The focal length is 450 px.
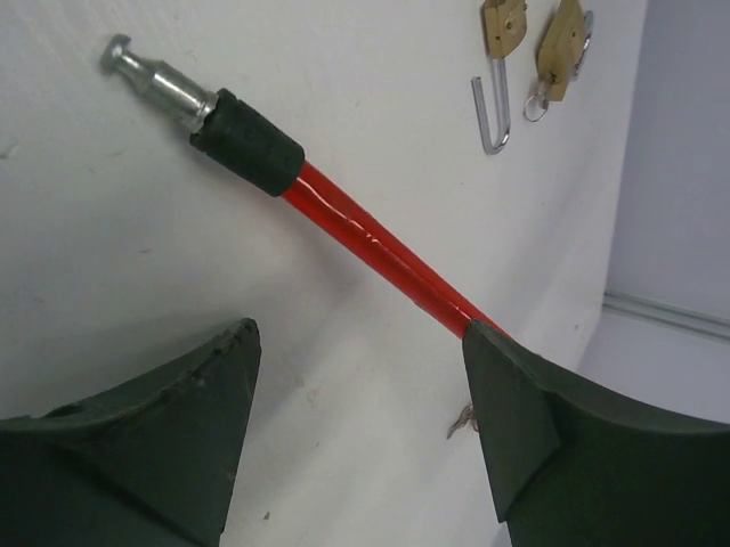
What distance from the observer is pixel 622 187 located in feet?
2.290

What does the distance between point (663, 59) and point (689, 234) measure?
0.271m

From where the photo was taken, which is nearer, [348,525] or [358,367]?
[358,367]

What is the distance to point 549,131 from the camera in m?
0.332

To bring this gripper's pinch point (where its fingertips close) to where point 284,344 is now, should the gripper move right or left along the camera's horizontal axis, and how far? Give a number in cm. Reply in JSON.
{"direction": "left", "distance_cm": 3.0}

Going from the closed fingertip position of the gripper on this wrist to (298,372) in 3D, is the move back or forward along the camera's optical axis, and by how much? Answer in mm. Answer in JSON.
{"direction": "forward", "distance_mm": 29}

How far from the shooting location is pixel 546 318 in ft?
1.523

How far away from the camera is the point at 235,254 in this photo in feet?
0.460

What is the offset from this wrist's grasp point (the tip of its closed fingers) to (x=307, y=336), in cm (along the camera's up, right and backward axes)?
(-0.6, -2.2, -2.8)

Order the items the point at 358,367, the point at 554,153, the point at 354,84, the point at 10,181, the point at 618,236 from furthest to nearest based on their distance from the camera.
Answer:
the point at 618,236 → the point at 554,153 → the point at 358,367 → the point at 354,84 → the point at 10,181

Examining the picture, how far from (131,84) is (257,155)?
0.033m

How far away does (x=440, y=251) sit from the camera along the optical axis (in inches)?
9.65

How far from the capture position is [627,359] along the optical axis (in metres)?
0.742

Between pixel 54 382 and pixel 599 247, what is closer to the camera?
pixel 54 382

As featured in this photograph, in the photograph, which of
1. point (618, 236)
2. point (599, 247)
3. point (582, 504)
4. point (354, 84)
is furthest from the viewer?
point (618, 236)

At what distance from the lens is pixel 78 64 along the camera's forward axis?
0.314 feet

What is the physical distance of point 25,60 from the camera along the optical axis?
0.089 metres

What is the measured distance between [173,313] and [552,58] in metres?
0.270

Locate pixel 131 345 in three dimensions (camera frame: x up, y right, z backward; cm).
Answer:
(-1.9, -6.5, -12.1)

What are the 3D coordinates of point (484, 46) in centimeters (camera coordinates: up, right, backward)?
(11.9, 6.1, -22.7)

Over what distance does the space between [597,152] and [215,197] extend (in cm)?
44.8

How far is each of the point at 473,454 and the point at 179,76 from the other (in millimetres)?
372

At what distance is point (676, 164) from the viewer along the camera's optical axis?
2.064 ft

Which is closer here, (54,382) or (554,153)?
(54,382)

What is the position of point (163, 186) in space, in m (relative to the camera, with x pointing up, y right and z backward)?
(0.024, -0.054, -0.117)

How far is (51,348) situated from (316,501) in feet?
0.488

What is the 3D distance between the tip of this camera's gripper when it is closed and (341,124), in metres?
0.075
